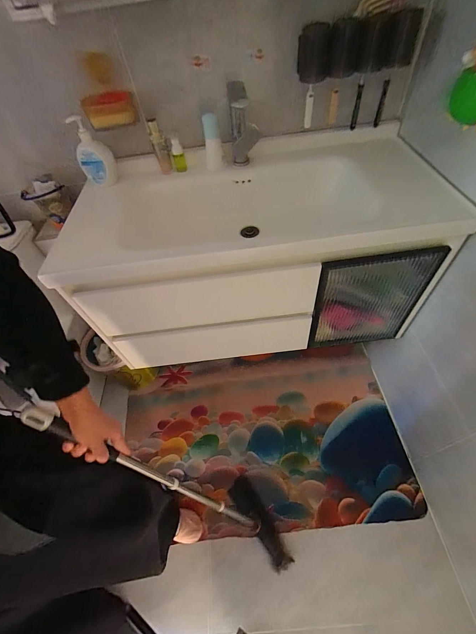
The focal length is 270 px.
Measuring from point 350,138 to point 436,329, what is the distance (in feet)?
2.160

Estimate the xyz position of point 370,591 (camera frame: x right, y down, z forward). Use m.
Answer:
(0.418, 0.865, 0.838)

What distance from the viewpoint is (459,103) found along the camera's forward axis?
0.584 meters

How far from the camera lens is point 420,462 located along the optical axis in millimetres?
980

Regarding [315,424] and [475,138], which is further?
[315,424]

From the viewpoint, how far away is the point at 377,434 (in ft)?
3.685

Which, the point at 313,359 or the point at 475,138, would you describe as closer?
the point at 475,138

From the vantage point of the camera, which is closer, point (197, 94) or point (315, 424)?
point (197, 94)

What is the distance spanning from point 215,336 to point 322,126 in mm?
732

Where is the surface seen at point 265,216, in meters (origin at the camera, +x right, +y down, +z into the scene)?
(0.092, -0.330, 0.911)

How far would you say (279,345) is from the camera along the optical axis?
0.961m

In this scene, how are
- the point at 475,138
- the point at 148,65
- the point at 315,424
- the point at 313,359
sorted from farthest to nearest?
the point at 313,359 → the point at 315,424 → the point at 148,65 → the point at 475,138

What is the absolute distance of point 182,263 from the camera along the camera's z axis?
0.639 m

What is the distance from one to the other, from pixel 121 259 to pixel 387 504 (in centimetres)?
120.1

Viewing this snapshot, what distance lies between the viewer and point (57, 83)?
0.700m

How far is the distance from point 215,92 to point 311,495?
1360 mm

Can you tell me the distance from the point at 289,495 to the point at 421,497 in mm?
468

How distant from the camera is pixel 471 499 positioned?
782 mm

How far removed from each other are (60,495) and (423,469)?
3.672ft

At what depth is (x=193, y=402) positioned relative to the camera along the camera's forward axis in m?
1.280

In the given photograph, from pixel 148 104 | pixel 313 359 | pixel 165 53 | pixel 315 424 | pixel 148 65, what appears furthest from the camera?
pixel 313 359

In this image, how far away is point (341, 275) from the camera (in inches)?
32.21

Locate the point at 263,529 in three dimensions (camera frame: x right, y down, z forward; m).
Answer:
(0.083, 0.700, 0.886)
